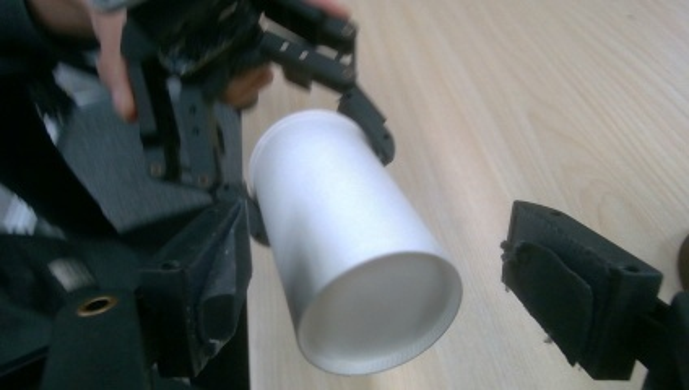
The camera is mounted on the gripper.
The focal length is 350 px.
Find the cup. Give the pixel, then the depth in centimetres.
(353, 251), 10.6 cm
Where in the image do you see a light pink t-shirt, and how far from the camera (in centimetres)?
Not in view.
